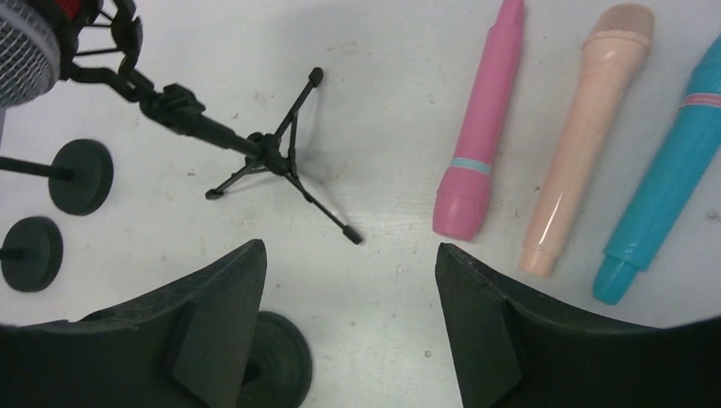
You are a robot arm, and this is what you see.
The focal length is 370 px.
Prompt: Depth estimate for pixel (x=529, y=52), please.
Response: 35.3 centimetres

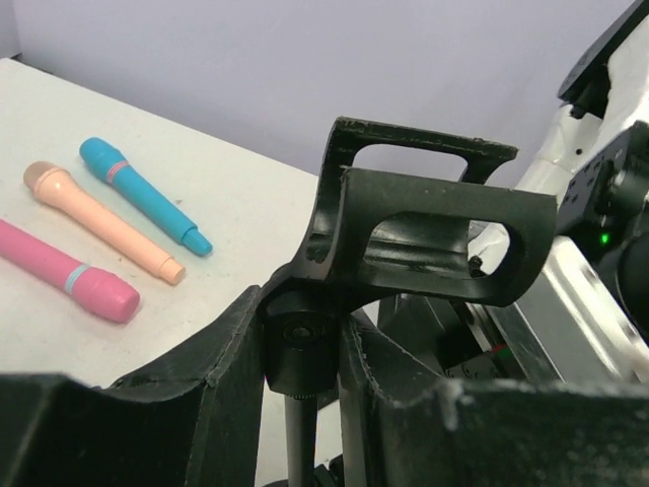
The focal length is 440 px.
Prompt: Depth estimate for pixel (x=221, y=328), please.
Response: 10.4 centimetres

